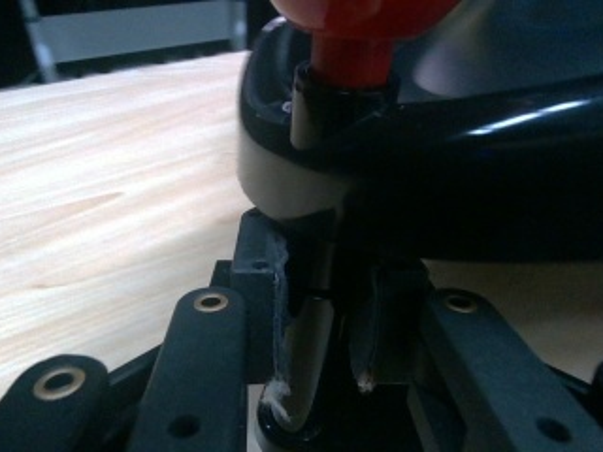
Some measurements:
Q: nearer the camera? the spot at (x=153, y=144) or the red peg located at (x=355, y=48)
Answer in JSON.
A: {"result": "red peg located at (x=355, y=48)"}
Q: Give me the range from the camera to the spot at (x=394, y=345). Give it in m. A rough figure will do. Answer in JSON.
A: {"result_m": 0.08}
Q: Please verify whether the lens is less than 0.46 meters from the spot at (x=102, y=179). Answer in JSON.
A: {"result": true}
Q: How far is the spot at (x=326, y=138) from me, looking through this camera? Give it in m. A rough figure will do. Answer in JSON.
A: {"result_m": 0.07}
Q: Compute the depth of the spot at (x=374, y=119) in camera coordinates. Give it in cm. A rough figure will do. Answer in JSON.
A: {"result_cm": 7}
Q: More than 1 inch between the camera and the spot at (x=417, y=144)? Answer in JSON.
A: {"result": true}
